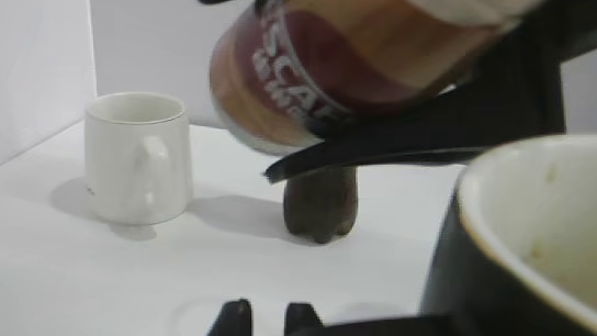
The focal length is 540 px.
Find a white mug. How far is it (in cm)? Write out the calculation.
Location: (136, 155)
Opposite edges: (85, 159), (191, 159)
Span in pixels = 191 - 85 = 106 px
Physical span: about 8.4 cm
Depth = focal length * physical span / span in pixels = 540 * 8.4 / 106 = 42.8 cm
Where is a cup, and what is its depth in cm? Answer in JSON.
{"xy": [529, 325], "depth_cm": 6.7}
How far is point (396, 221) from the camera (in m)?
0.473
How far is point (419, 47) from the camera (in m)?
0.130
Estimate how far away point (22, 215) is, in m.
0.439
